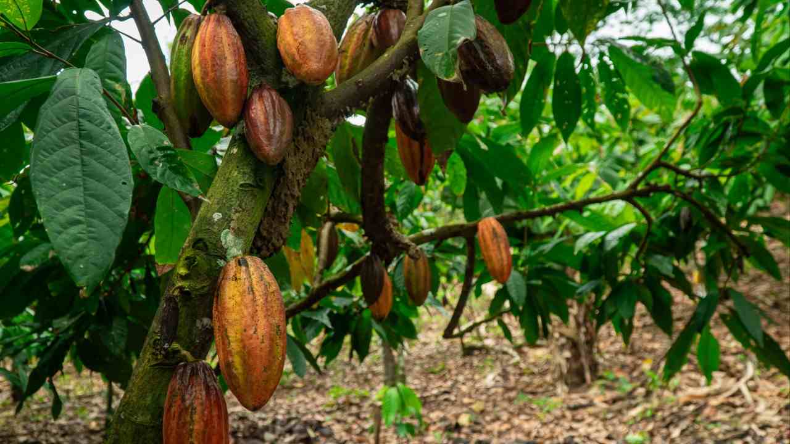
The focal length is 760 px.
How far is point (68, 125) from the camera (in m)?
0.78
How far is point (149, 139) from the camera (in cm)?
95.1
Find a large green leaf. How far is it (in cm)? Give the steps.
Position in the image: (81, 176)
Endpoints: (71, 69), (90, 285)
Span in the image = sqrt((90 - 71)^2 + (285 - 69)^2) = 217 px
Actual span ≈ 21.3 cm
Distance = focal length * actual span / span in the image = 760 * 21.3 / 217 = 74.6 cm
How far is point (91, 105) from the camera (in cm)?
80.1
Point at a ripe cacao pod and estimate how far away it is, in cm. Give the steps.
Position in the image: (250, 330)
Endpoints: (245, 256), (254, 409)
Span in the image = sqrt((254 - 245)^2 + (409 - 256)^2) = 153 px
Actual span ≈ 18.2 cm
Distance = focal length * actual span / span in the image = 760 * 18.2 / 153 = 90.4 cm
